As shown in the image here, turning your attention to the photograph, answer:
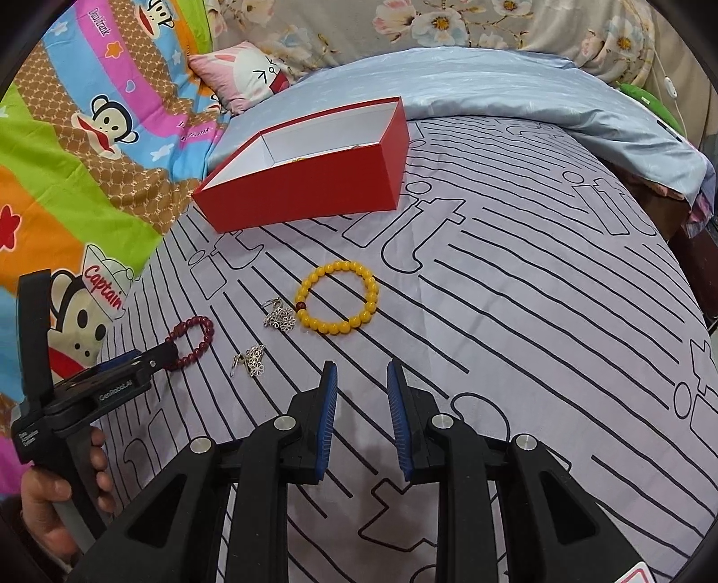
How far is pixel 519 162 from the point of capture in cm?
24.4

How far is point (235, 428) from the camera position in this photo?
0.158 m

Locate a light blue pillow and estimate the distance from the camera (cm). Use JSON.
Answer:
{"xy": [494, 85], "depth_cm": 38.0}

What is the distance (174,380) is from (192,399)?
0.035m

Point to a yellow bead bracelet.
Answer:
[338, 304]

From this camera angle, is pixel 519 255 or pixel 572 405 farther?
pixel 519 255

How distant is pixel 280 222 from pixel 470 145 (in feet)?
0.809

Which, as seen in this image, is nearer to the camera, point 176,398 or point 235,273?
point 176,398

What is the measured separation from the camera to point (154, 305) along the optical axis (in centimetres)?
26.7

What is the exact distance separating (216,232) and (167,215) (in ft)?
0.889

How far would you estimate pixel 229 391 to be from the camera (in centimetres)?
17.6

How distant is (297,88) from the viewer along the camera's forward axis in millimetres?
775

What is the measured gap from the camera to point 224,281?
0.816 feet

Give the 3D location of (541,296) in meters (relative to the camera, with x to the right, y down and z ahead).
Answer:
(0.117, -0.003, 0.154)

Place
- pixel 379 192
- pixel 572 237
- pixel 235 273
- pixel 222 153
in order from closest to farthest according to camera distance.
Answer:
pixel 572 237 < pixel 379 192 < pixel 235 273 < pixel 222 153

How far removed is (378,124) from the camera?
1.076 feet

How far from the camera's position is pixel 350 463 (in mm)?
131

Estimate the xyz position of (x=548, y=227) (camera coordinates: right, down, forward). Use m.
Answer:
(0.152, -0.061, 0.183)

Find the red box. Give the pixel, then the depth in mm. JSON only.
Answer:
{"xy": [310, 179], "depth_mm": 227}

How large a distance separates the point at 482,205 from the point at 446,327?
4.95 inches
